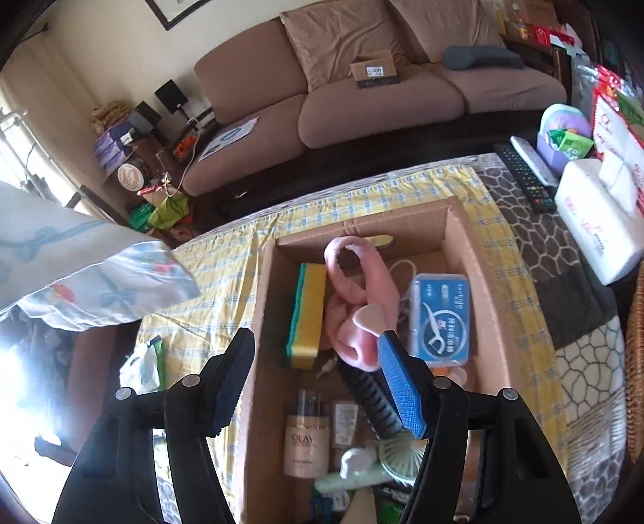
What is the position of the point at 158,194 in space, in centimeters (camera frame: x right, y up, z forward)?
(-88.2, 41.0, 114.2)

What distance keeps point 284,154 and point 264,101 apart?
591mm

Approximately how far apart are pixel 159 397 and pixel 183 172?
1.216 meters

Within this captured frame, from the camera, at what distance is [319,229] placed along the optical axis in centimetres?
29.0

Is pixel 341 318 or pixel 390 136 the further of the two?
pixel 390 136

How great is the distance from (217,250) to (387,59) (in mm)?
857

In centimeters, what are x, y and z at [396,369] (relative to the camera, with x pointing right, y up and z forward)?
(3.1, -3.9, 8.6)

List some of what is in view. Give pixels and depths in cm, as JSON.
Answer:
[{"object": "green fan", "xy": [395, 452], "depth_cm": 16.3}, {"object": "Olay bottle", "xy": [306, 439], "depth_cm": 19.8}, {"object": "blue floss-pick case", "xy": [439, 319], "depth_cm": 20.9}, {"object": "yellow-green sponge", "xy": [308, 315], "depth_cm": 23.2}, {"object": "yellow checked cloth", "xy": [226, 274], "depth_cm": 44.5}, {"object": "open cardboard box", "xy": [459, 226], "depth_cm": 21.8}]

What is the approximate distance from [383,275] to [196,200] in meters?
1.120

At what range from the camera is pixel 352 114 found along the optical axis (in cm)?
74.1

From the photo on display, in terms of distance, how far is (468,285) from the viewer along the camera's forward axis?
21.1 cm

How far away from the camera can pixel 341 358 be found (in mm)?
246

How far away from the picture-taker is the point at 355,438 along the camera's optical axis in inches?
8.07

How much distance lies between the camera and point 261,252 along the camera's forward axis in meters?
0.438

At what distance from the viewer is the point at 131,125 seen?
114.0 cm

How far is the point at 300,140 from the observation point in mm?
840

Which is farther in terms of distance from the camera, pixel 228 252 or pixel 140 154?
pixel 140 154

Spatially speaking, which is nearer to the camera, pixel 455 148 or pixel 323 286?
pixel 323 286
